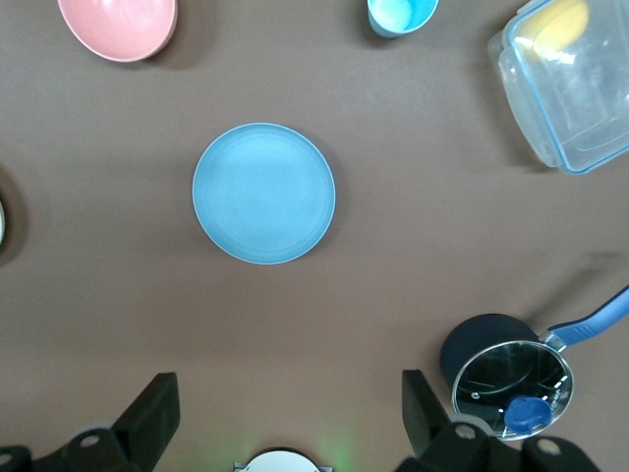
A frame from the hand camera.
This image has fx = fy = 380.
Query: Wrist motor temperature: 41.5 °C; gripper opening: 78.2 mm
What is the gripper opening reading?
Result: The gripper opening reads 78.2 mm.
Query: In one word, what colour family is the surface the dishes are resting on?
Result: Brown
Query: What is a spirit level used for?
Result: Checking that a surface is level
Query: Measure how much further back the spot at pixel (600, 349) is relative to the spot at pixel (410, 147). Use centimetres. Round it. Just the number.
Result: 8
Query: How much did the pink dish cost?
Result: Can't tell from the photo
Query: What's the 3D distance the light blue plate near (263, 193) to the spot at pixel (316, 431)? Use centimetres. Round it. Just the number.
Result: 43
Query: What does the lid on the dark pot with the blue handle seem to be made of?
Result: The lid seems to be mostly clear glass.
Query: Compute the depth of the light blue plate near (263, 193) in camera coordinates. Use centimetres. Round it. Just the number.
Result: 55
